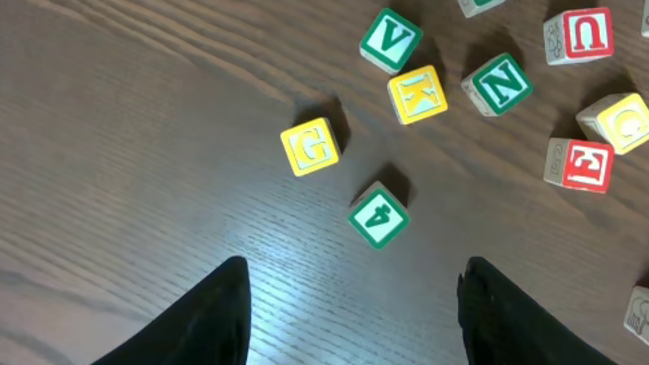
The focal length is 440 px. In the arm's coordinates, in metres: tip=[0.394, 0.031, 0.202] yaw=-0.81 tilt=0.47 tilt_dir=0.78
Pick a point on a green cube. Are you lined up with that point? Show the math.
Green cube: pixel (379, 219)
Spot straight below the gripper: (352, 181)
Offset right in the picture ≈ 0.018 m
Offset up in the picture ≈ -0.022 m
Picture right, in the arm's axes = (cos(yaw), sin(yaw)) = (cos(-0.81), sin(-0.81)) = (0.689, -0.724)
Picture up, in the arm's axes = (-sin(yaw), cos(yaw)) = (0.724, 0.689)
Move = offset right · picture right + offset up · picture up = 0.018 · (0.689, -0.724) + (-0.022) · (0.724, 0.689) = (-0.004, -0.028) m
New position = tip + move = (0.394, 0.031) + (-0.004, -0.028) = (0.390, 0.003) m
Length of the move = √((-0.004)² + (-0.028)²) = 0.028 m
Lined up (within 0.02 m)? 0.028 ≥ 0.02, so no
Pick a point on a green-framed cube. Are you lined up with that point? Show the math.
Green-framed cube: pixel (394, 35)
Spot straight below the gripper: (352, 181)
Offset right in the picture ≈ 0.026 m
Offset up in the picture ≈ 0.094 m
Picture right, in the arm's axes = (cos(yaw), sin(yaw)) = (cos(-0.81), sin(-0.81)) = (0.689, -0.724)
Picture up, in the arm's axes = (-sin(yaw), cos(yaw)) = (0.724, 0.689)
Move = offset right · picture right + offset up · picture up = 0.026 · (0.689, -0.724) + 0.094 · (0.724, 0.689) = (0.086, 0.046) m
New position = tip + move = (0.394, 0.031) + (0.086, 0.046) = (0.480, 0.077) m
Length of the move = √(0.086² + 0.046²) = 0.098 m
Lined up (within 0.02 m)? 0.098 ≥ 0.02, so no
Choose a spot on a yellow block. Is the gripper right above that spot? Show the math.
Yellow block: pixel (309, 139)
Spot straight below the gripper: (352, 181)
Offset right in the picture ≈ -0.028 m
Offset up in the picture ≈ 0.029 m
Picture right, in the arm's axes = (cos(yaw), sin(yaw)) = (cos(-0.81), sin(-0.81)) = (0.689, -0.724)
Picture up, in the arm's axes = (-sin(yaw), cos(yaw)) = (0.724, 0.689)
Move = offset right · picture right + offset up · picture up = -0.028 · (0.689, -0.724) + 0.029 · (0.724, 0.689) = (0.002, 0.040) m
New position = tip + move = (0.394, 0.031) + (0.002, 0.040) = (0.396, 0.071) m
Length of the move = √(0.002² + 0.040²) = 0.040 m
Lined up (within 0.02 m)? 0.040 ≥ 0.02, so no
